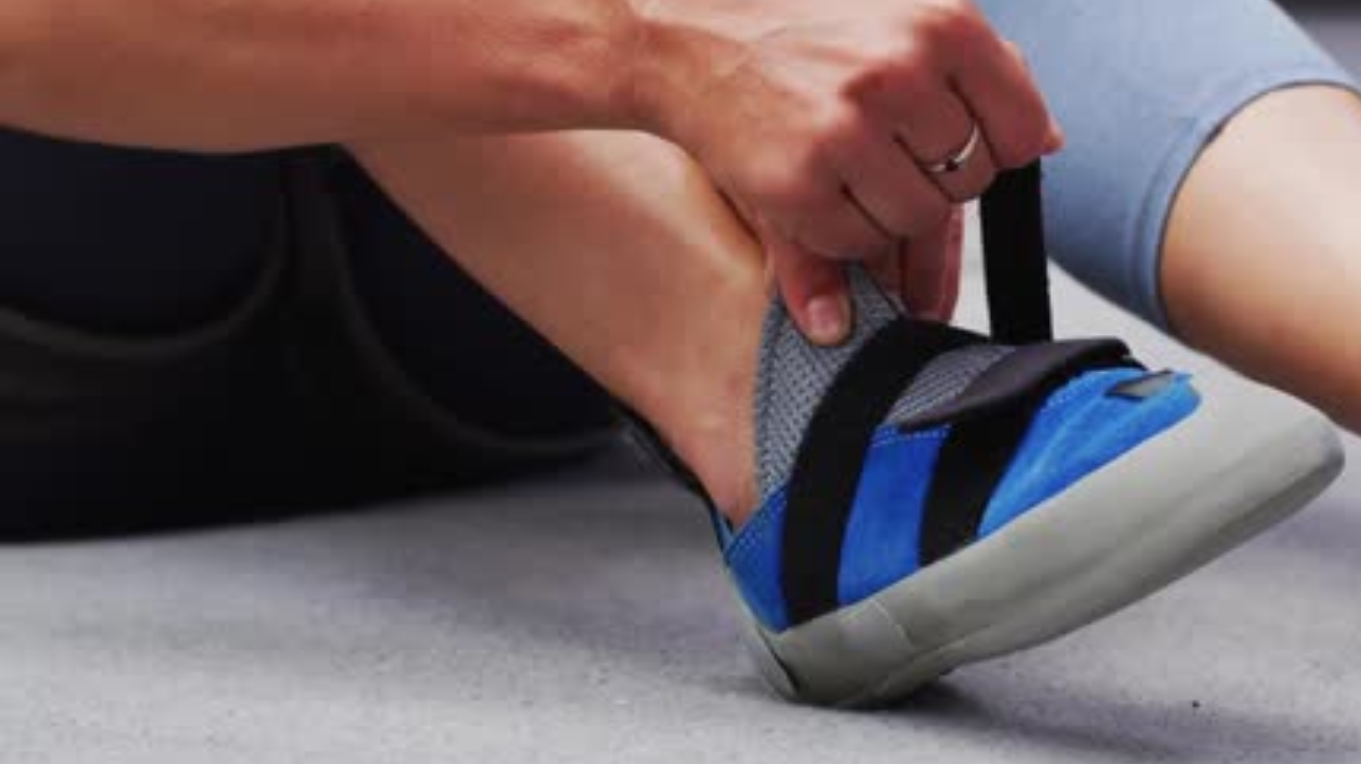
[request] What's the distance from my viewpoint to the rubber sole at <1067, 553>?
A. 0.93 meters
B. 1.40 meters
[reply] B.
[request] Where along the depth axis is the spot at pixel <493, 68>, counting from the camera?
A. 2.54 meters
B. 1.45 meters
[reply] B.
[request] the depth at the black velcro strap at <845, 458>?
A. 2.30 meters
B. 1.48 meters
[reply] B.
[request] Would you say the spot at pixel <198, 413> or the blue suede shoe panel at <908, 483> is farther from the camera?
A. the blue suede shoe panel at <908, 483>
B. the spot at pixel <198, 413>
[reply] B.
